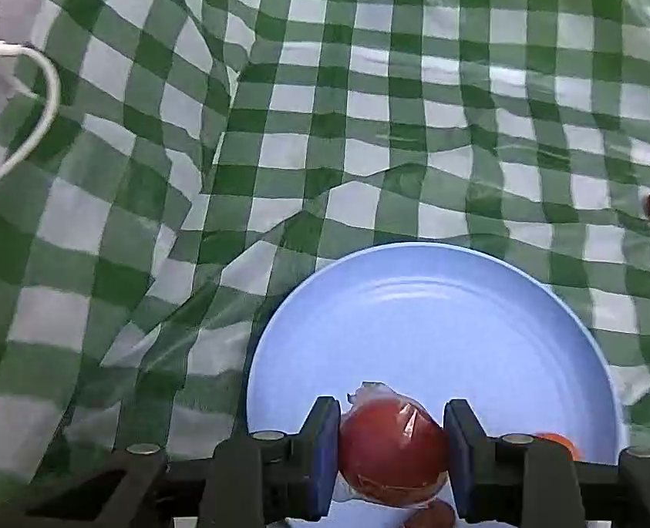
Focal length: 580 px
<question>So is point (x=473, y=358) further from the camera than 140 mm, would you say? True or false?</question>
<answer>true</answer>
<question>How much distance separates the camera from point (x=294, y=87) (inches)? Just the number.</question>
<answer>17.1</answer>
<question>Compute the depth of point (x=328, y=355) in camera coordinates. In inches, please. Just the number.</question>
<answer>11.8</answer>
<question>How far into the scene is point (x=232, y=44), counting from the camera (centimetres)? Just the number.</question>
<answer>42.8</answer>
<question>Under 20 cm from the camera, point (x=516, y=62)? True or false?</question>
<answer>false</answer>
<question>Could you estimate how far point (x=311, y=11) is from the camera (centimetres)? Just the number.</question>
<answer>48.4</answer>
